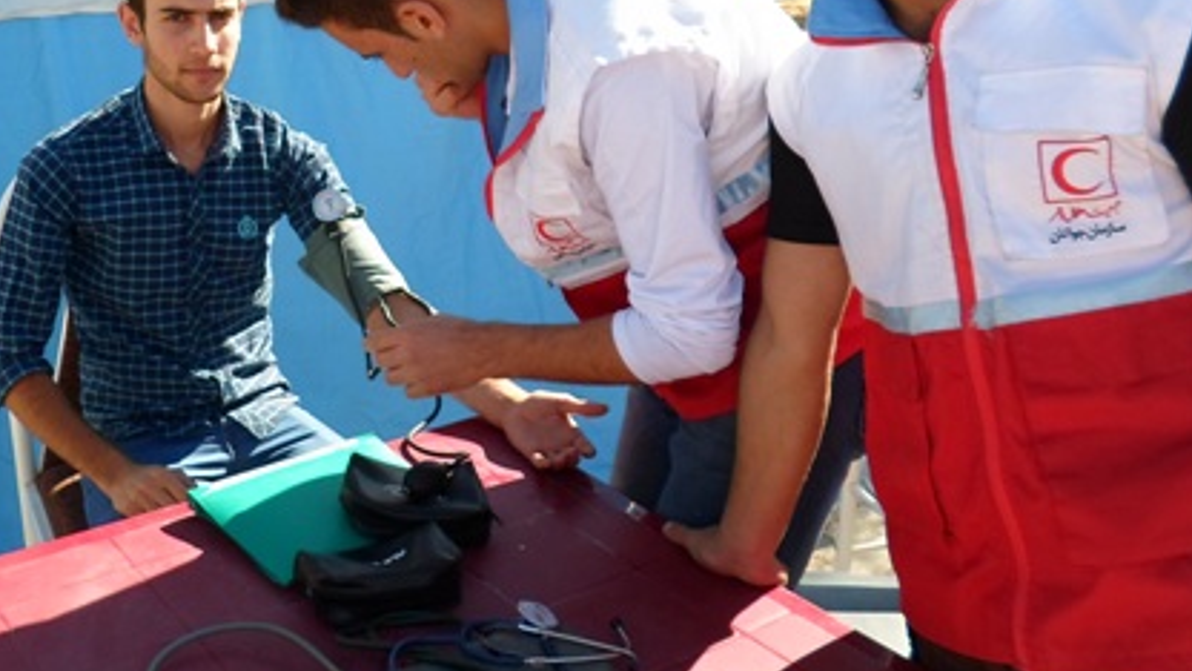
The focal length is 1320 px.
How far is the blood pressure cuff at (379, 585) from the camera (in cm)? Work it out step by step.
Endpoints: (300, 593), (464, 554)
Physical size ≈ 16.7 cm
Apparent size = sqrt((464 - 300)^2 + (593 - 554)^2) = 169 px
Distance = focal length * physical size / apparent size = 1320 * 16.7 / 169 = 130.4 cm
